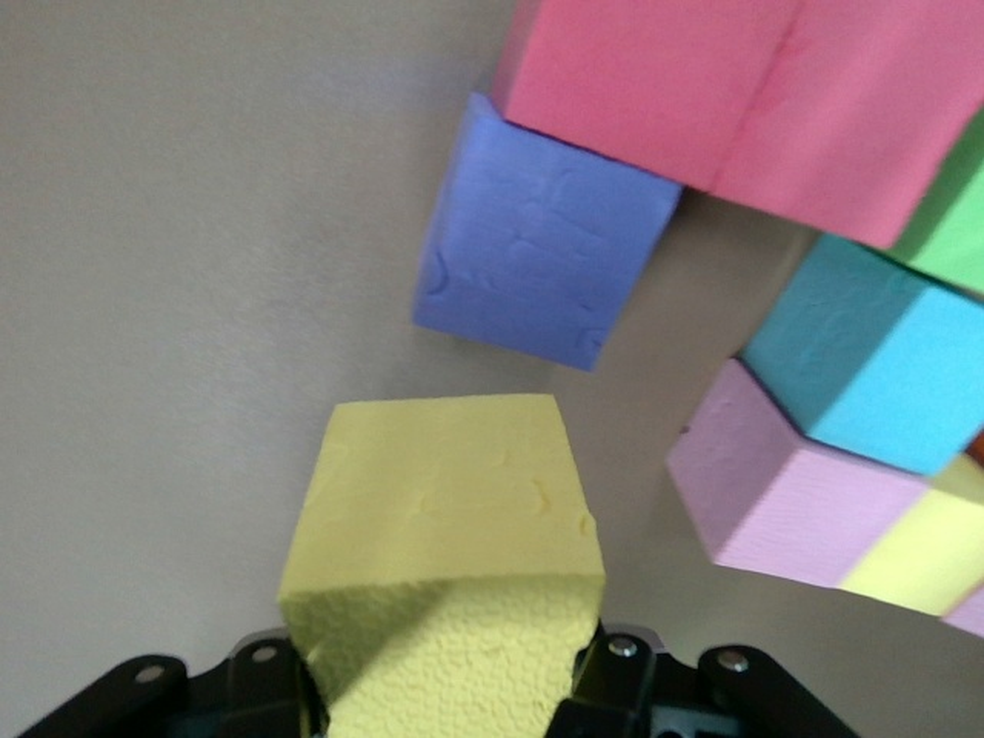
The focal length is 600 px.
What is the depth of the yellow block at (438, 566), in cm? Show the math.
Real span: about 5.9 cm
Edges: (286, 566), (601, 566)
Span in pixels = 601 - 286 = 315 px
Distance = focal length * real span / span in pixels = 600 * 5.9 / 315 = 11.2 cm
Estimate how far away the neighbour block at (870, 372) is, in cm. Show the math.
Real span: about 6.1 cm
Edges: (837, 444), (917, 275)
Span in pixels = sqrt((917 - 837)^2 + (444 - 275)^2) = 187 px
Distance = focal length * real span / span in pixels = 600 * 6.1 / 187 = 19.6 cm
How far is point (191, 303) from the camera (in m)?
0.23
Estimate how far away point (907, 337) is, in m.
0.19
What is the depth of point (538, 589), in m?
0.11
